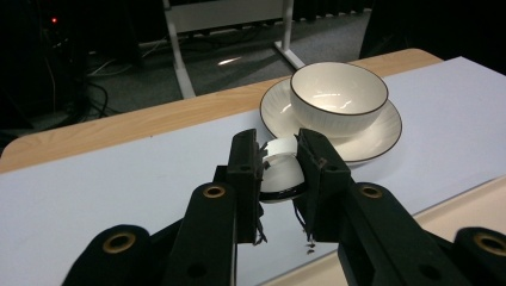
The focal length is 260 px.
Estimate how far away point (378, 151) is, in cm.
29.5
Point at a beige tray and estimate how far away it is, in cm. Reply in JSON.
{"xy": [475, 209], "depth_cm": 26.9}
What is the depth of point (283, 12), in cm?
169.8
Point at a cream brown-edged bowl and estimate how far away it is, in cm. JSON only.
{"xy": [339, 92], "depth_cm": 35.4}
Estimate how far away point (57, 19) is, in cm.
148.0
